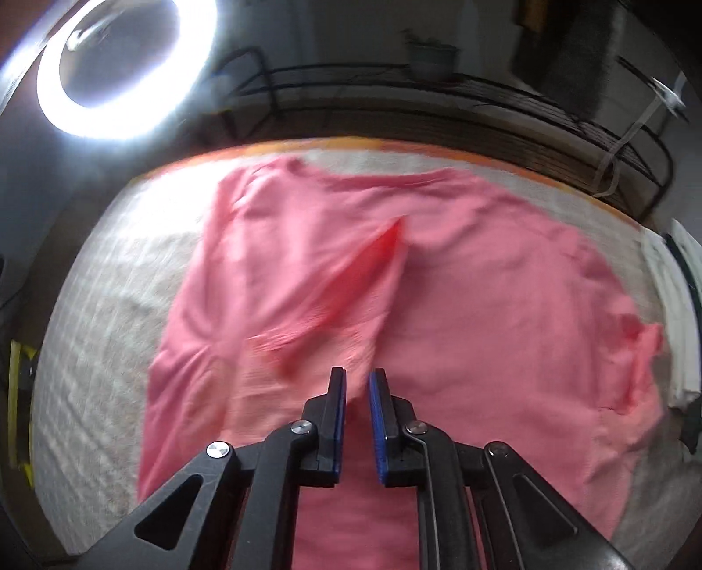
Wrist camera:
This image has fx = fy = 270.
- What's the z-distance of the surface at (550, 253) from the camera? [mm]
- Relative to the camera, the surface at (550, 253) sits at a depth of 146 millimetres.
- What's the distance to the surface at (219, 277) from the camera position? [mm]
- Measured from the camera, the surface at (219, 277) is 158 millimetres away.
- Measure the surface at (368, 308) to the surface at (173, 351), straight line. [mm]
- The estimated distance from the surface at (173, 351) to the surface at (368, 308) is 118 millimetres.
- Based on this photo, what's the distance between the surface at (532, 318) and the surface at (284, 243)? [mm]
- From the surface at (532, 318) to the surface at (284, 243) it is 156 millimetres.
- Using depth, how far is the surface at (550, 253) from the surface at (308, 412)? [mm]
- The real-world distance between the surface at (550, 253) and the surface at (308, 412) is approximately 178 millimetres.
